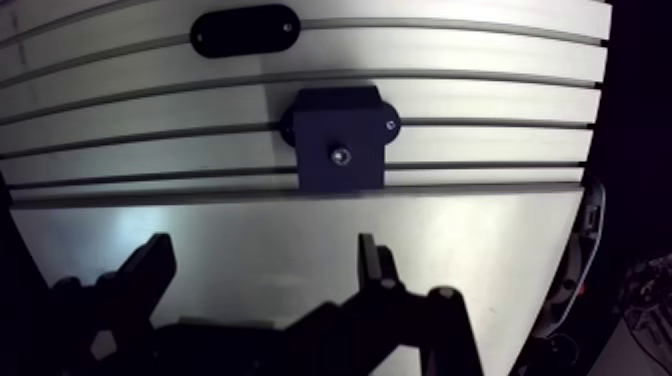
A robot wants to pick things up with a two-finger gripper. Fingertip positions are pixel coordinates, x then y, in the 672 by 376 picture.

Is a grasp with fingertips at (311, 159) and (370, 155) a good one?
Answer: No

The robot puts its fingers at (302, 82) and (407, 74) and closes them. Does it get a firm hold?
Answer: No

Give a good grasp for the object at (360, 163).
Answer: [[289, 141], [391, 138]]

